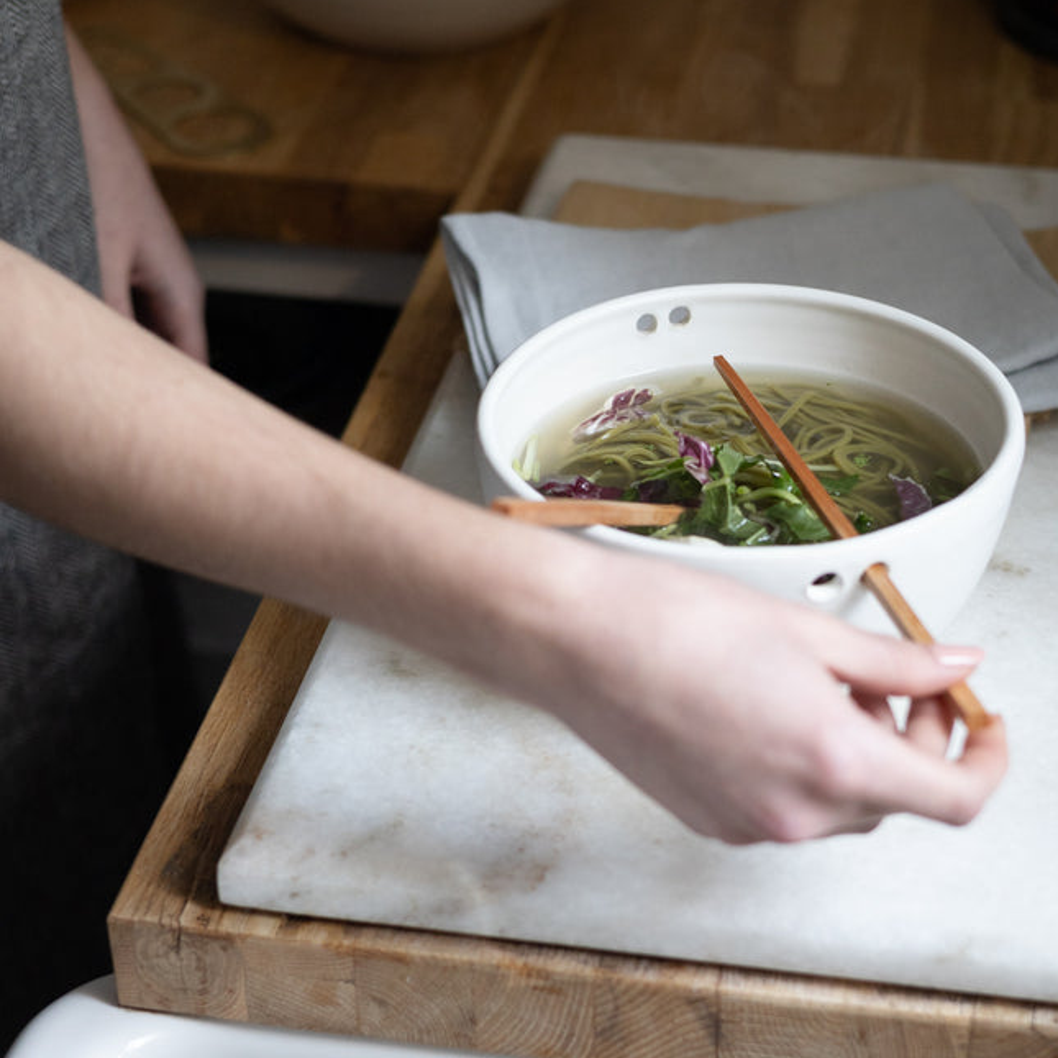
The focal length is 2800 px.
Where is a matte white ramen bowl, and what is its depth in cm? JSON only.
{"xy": [755, 353], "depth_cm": 94.2}
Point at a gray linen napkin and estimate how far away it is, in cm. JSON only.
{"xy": [793, 248], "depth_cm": 104.5}
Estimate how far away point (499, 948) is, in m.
0.828
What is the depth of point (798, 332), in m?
0.938
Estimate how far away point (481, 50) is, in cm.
133.8
